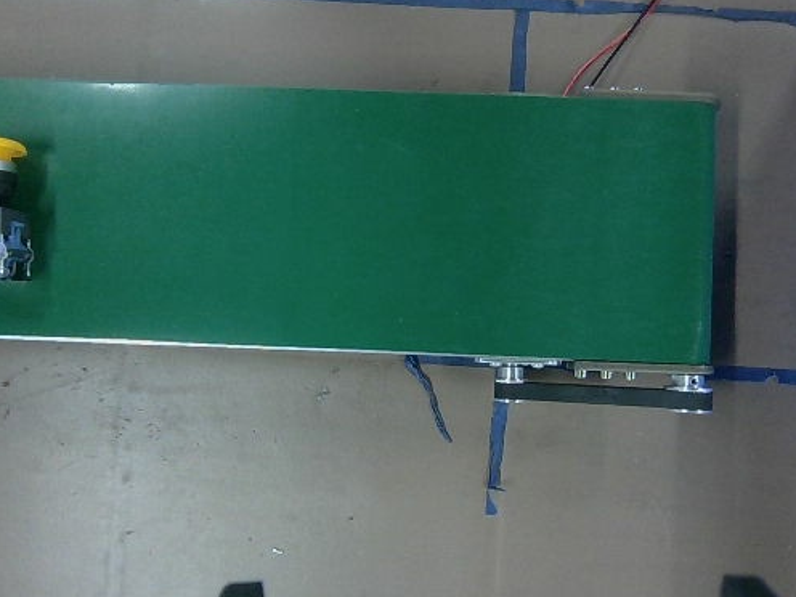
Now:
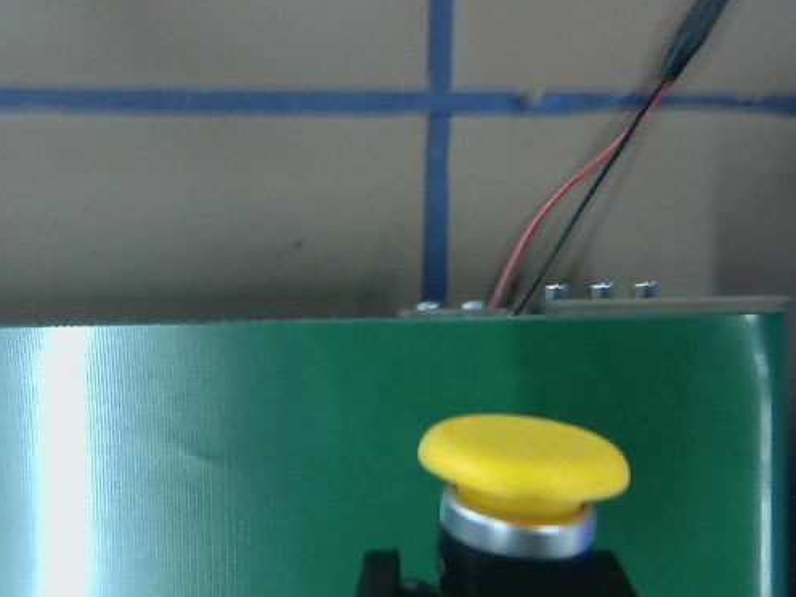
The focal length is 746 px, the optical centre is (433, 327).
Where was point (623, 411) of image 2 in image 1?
[623, 149]
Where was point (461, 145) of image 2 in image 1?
[534, 28]
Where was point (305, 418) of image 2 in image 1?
[451, 143]
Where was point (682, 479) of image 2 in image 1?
[655, 188]
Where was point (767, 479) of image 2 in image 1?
[702, 191]
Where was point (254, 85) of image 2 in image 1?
out of view
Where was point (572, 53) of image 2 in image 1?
out of view
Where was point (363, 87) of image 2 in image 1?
out of view
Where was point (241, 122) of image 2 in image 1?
[404, 9]
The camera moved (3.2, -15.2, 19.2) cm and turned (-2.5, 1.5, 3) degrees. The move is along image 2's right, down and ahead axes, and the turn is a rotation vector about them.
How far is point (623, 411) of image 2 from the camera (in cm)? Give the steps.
In image 1: (623, 149)
Lens distortion: small
With the camera's turn undone = (623, 149) rotated by (2.5, -1.5, -3) degrees = (594, 106)
Parallax in y = 106 - 411 = -305 px
Pixels from centre = 106 - 327 = -221 px
Depth = (focal length * move down - pixels from centre * move ahead) / parallax = (746 * (-15.2) - (-221) * 19.2) / (-305) = (-11339.2 - (-4243.2)) / (-305) = -7096 / (-305) = 23.3 cm
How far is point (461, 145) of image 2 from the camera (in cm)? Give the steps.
In image 1: (534, 28)
Lens distortion: small
With the camera's turn undone = (534, 28) rotated by (2.5, -1.5, -3) degrees = (499, -14)
Parallax in y = -14 - 145 = -159 px
Pixels from centre = -14 - 327 = -341 px
Depth = (focal length * move down - pixels from centre * move ahead) / parallax = (746 * (-15.2) - (-341) * 19.2) / (-159) = (-11339.2 - (-6547.2)) / (-159) = -4792 / (-159) = 30.1 cm
